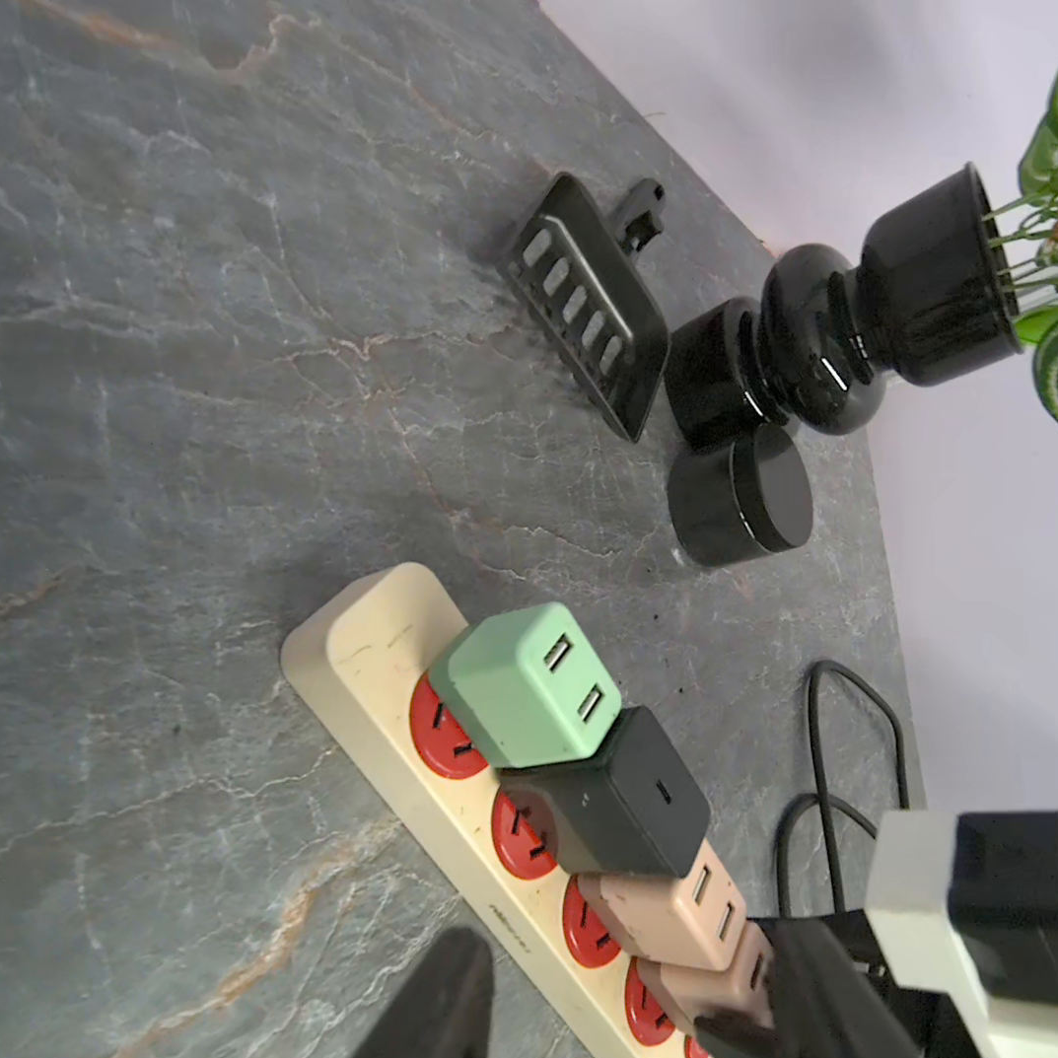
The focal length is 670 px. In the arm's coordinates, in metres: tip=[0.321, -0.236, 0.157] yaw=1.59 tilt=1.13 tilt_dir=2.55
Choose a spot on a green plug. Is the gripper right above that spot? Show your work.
Green plug: pixel (528, 681)
Spot straight below the gripper: (222, 914)
Error right in the picture: about 0.036 m
Error up in the picture: about 0.053 m
Picture right, in the arm's axes = (cos(yaw), sin(yaw)) = (cos(1.59), sin(1.59)) = (-0.019, 1.000)
Picture up, in the arm's axes = (-sin(yaw), cos(yaw)) = (-1.000, -0.019)
Move = error right * picture right + error up * picture up = 0.036 * (-0.019, 1.000) + 0.053 * (-1.000, -0.019) = (-0.054, 0.035) m
Target = tip + move = (0.321, -0.236) + (-0.054, 0.035) = (0.267, -0.201) m
Distance to move = sqrt((-0.054)^2 + 0.035^2) = 0.064 m
Lined up (within 0.02 m)? 0.064 >= 0.02, so no
